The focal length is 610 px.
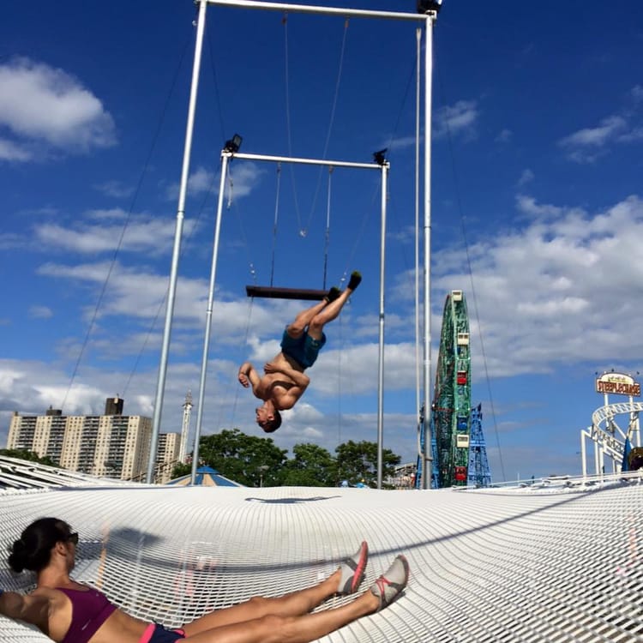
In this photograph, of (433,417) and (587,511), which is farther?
(433,417)

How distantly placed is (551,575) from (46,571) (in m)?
1.48

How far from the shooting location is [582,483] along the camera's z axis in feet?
11.0

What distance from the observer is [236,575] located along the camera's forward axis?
260cm

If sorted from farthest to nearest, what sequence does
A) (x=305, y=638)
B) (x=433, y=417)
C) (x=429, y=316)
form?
(x=433, y=417) > (x=429, y=316) > (x=305, y=638)

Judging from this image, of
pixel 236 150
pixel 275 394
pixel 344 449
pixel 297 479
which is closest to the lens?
pixel 275 394

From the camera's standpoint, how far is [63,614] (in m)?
1.62

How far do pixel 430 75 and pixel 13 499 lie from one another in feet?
21.9

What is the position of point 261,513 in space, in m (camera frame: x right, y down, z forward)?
(-0.37, 1.20, 3.80)

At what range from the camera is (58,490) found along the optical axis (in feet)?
12.3

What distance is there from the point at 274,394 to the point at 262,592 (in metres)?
2.65

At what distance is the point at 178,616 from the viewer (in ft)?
7.20

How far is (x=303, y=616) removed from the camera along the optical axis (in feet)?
6.29

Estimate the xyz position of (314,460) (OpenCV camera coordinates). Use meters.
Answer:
(-0.30, 5.67, 24.88)

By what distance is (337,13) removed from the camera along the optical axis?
24.3ft

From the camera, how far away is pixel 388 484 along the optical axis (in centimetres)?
2558

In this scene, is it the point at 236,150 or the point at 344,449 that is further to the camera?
the point at 344,449

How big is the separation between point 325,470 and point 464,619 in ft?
76.7

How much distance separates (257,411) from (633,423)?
1684cm

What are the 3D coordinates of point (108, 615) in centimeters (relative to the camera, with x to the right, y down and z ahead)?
(-59, 82, 170)

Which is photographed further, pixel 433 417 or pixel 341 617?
pixel 433 417

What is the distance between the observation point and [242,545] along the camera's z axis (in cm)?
303

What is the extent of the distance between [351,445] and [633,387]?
1114 centimetres
